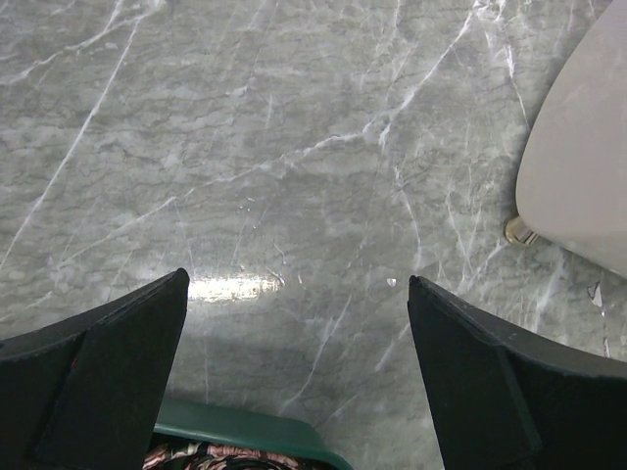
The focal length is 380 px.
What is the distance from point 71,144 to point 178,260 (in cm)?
12.0

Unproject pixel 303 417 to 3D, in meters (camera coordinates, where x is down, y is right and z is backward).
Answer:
(0.128, -0.006, -0.271)

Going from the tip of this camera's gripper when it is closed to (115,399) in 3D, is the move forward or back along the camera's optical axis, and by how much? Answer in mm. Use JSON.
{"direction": "back", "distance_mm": 54}

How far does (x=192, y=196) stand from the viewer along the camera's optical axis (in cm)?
28.8

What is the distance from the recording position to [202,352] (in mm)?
270

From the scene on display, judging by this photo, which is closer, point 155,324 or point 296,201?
point 155,324

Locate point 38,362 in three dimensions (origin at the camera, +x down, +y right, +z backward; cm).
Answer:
(2.3, -5.0, -6.9)

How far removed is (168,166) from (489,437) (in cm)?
27.3

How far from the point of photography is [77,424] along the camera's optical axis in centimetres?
8.0

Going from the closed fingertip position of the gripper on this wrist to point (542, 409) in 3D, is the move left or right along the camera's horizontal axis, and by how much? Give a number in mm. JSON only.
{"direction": "right", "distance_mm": 44}

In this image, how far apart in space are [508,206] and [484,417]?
27.6 centimetres

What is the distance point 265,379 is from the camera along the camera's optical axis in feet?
0.89

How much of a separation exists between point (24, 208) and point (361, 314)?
0.26 metres

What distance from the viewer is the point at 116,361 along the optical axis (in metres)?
0.10

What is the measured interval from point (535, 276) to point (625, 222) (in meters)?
0.12

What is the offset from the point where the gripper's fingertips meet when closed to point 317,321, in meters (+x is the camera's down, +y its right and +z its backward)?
(0.045, 0.010, -0.135)

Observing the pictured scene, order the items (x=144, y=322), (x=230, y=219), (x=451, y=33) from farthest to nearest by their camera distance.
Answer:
(x=451, y=33), (x=230, y=219), (x=144, y=322)

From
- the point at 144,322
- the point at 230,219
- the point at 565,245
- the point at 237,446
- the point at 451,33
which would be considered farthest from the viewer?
the point at 451,33

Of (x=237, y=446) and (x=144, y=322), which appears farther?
(x=237, y=446)

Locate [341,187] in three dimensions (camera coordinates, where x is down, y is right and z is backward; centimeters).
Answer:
(-4.0, 2.3, -30.4)

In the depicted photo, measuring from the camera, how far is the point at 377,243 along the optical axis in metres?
0.30

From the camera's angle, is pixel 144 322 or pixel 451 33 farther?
pixel 451 33

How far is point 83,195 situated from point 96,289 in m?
0.07

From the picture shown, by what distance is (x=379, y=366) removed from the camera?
284 mm

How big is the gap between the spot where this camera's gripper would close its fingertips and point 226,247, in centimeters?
14.8

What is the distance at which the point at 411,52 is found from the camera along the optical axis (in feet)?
1.09

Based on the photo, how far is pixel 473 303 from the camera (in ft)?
0.99
